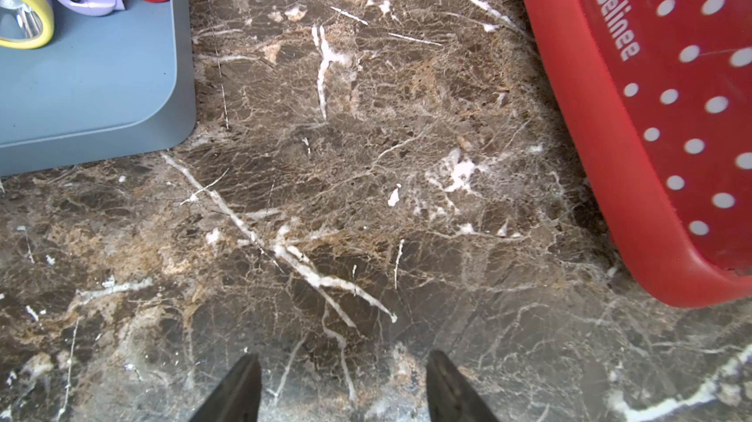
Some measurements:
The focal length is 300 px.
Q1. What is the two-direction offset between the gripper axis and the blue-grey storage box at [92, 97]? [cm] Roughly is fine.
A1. left 17 cm / up 6 cm

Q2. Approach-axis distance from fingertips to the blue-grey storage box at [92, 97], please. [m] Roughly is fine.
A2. approximately 0.14 m

